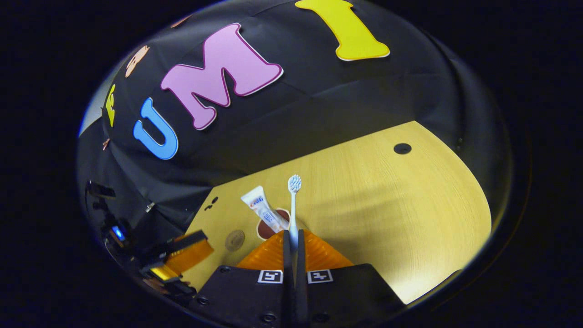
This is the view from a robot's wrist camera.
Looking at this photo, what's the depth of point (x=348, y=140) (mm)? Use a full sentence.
Seen from the camera, point (x=348, y=140) lies at a depth of 476 mm.
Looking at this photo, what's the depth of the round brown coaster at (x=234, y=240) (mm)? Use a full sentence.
Seen from the camera, the round brown coaster at (x=234, y=240) lies at a depth of 374 mm.
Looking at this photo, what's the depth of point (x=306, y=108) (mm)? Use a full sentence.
Seen from the camera, point (x=306, y=108) lies at a depth of 385 mm.
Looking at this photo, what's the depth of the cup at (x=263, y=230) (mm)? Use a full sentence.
Seen from the camera, the cup at (x=263, y=230) lies at a depth of 251 mm.
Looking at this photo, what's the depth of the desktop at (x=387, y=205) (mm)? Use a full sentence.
Seen from the camera, the desktop at (x=387, y=205) lies at a depth of 236 mm.
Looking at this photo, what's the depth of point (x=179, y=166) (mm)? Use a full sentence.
Seen from the camera, point (x=179, y=166) lies at a depth of 597 mm.
